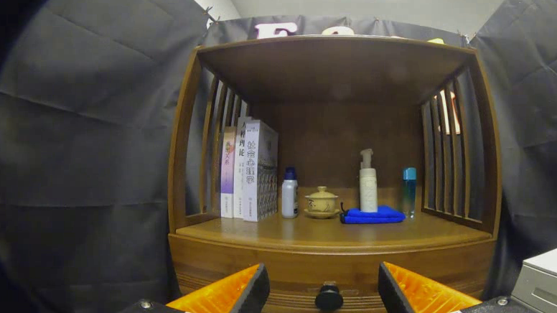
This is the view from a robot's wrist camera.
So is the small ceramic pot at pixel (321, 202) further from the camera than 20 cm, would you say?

yep

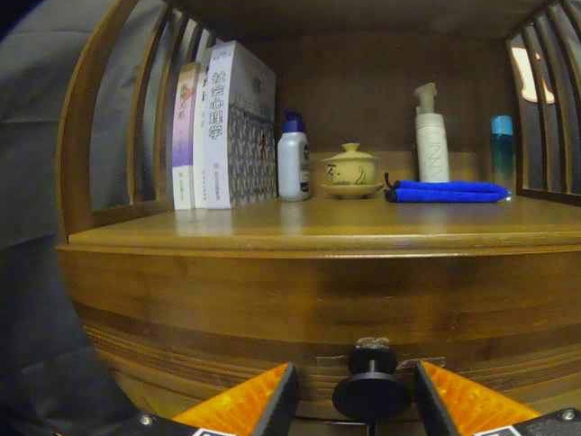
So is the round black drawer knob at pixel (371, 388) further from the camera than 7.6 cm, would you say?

yep

